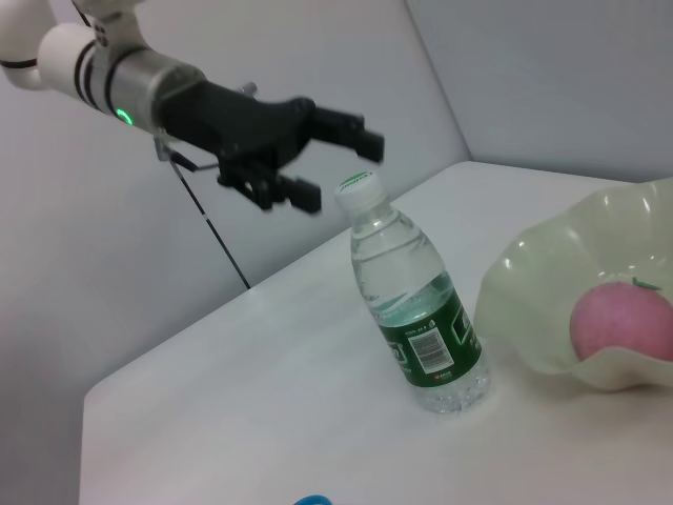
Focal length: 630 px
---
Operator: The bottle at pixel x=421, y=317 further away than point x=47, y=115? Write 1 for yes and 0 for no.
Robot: 0
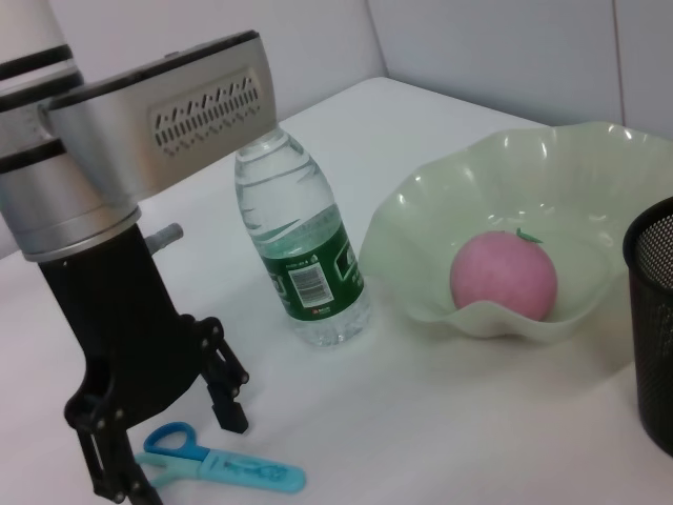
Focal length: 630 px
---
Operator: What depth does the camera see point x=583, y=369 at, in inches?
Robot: 14.2 inches
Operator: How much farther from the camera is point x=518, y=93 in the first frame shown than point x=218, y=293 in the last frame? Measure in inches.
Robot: 7.4 inches
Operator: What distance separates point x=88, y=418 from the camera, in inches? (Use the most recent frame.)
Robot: 11.5 inches
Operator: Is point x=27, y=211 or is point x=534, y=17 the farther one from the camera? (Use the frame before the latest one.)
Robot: point x=27, y=211
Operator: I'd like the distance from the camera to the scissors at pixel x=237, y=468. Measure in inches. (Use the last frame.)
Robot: 14.6 inches
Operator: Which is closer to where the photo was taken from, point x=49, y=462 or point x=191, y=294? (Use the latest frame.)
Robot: point x=49, y=462
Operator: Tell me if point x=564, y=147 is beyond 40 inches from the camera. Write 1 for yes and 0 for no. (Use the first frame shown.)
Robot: 0
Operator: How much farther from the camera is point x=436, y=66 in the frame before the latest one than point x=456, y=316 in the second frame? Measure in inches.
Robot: 20.1 inches
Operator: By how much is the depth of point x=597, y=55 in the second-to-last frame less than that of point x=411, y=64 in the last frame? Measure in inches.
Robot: 8.5 inches
